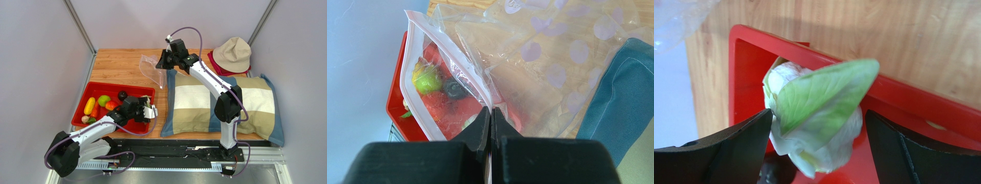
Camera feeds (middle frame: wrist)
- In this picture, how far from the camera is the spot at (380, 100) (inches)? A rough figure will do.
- That's 25 inches.
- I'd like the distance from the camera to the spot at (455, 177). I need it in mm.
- Depth: 33 millimeters.
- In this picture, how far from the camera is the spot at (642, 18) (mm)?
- It's about 251 millimeters away.
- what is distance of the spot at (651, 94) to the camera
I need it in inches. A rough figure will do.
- The camera is 7 inches from the spot at (651, 94).
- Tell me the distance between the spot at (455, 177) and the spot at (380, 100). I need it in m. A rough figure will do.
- The distance is about 0.74 meters.
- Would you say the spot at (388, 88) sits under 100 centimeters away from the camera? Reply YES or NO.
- YES.
